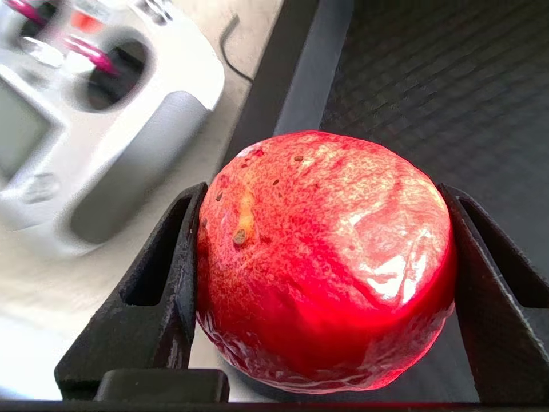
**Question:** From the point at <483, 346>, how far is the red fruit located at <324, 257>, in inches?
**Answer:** About 1.7 inches

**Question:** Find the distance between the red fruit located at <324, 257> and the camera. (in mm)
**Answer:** About 78 millimeters

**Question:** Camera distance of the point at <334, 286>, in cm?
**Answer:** About 7.8 centimeters

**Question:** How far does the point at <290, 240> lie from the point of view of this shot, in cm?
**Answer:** About 8.2 centimeters

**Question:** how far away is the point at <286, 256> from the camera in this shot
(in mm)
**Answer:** About 81 millimeters

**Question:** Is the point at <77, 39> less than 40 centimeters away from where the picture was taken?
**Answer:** Yes

